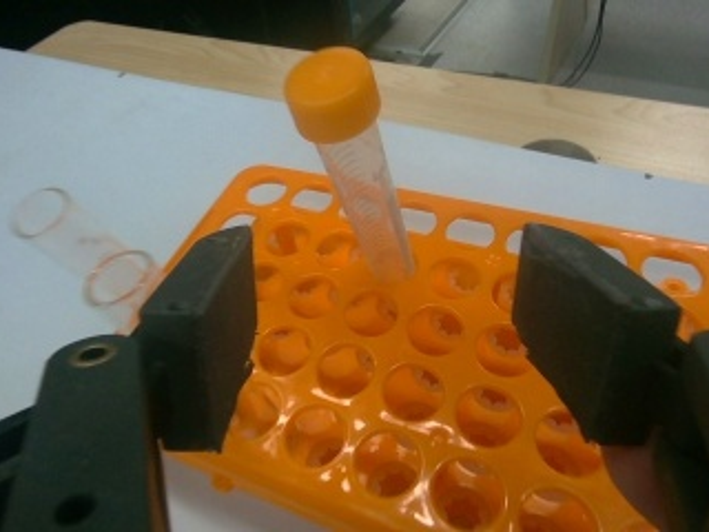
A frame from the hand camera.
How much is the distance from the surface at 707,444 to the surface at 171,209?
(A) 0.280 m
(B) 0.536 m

A

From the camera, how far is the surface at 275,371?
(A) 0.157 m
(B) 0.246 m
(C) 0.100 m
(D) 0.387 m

A

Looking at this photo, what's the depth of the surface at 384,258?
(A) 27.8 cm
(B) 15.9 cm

B

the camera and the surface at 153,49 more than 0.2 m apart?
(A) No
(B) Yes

B

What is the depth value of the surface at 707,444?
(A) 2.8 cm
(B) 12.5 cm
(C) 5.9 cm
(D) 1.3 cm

C

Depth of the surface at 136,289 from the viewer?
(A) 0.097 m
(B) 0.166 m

A

